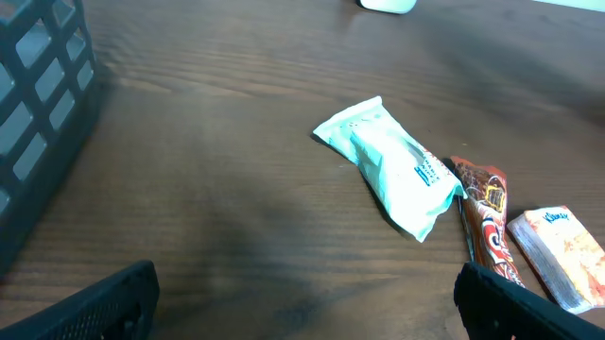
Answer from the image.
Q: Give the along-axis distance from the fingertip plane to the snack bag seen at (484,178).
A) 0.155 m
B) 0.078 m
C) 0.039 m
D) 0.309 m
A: A) 0.155 m
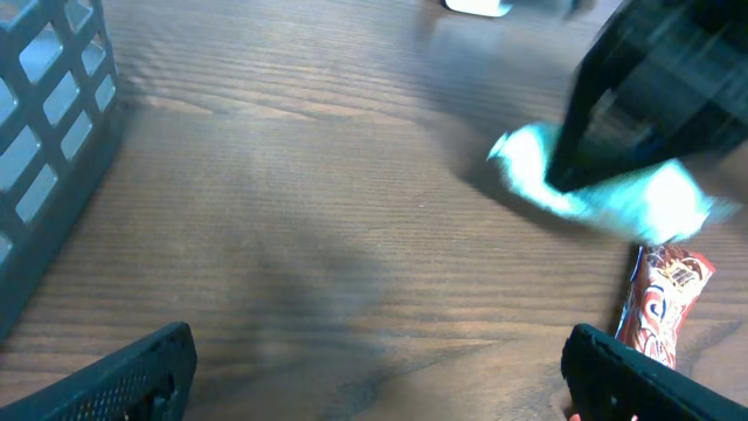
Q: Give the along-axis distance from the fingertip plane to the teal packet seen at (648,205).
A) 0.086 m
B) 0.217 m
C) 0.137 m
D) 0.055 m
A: C) 0.137 m
